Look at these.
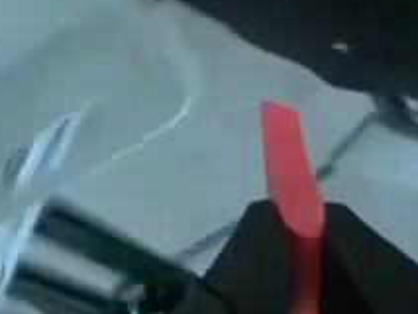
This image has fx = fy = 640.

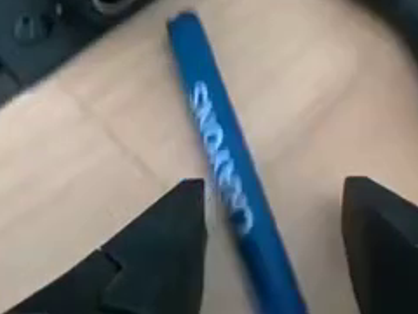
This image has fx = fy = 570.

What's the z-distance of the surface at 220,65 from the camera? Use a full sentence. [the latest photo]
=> The z-distance from the camera to the surface at 220,65 is 0.126 m.
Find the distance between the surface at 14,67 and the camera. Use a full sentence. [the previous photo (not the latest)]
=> The distance from the camera to the surface at 14,67 is 0.304 m.
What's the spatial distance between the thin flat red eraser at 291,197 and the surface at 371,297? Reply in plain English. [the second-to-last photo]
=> Straight-line distance, the thin flat red eraser at 291,197 to the surface at 371,297: 0.037 m.
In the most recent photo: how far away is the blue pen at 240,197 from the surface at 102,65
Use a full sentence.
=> The distance of the surface at 102,65 from the blue pen at 240,197 is about 0.045 m.
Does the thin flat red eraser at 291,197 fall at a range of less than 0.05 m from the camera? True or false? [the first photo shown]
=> false
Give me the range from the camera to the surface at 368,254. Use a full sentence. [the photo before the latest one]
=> The surface at 368,254 has a depth from the camera of 0.084 m.
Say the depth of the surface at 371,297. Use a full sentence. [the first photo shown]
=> The surface at 371,297 is at a depth of 0.071 m.
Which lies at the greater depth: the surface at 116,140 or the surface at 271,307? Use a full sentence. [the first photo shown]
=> From the camera's viewpoint, the farther of the surface at 116,140 and the surface at 271,307 is the surface at 116,140.
